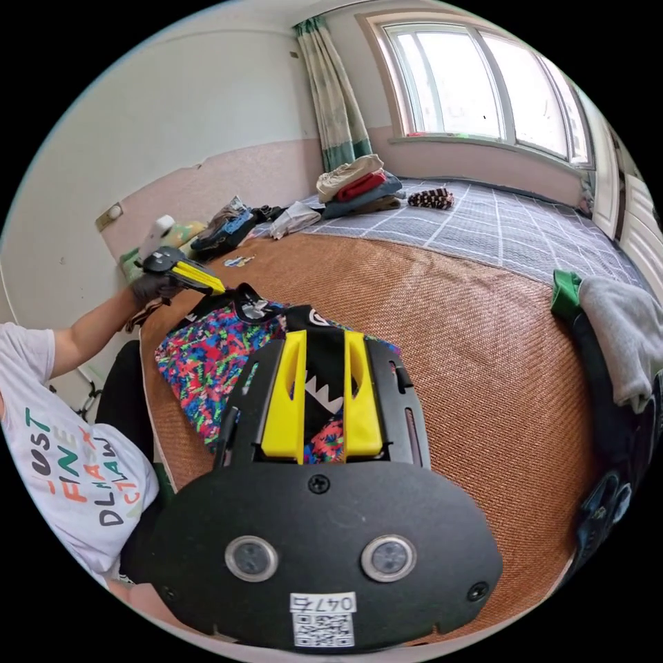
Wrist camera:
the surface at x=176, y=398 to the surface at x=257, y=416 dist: 17 inches
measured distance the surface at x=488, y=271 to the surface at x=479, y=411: 16 inches
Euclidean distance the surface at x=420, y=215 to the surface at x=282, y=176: 71 inches
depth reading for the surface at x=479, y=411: 8 inches
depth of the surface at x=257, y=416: 3 inches
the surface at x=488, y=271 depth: 16 inches
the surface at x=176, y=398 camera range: 13 inches
